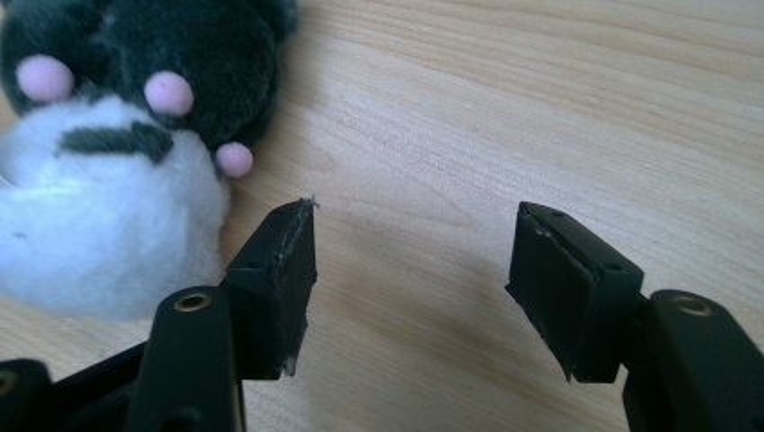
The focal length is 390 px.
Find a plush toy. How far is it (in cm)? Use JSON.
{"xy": [116, 191], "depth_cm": 8.0}
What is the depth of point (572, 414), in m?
0.106
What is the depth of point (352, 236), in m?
0.124
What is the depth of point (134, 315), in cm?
9.0
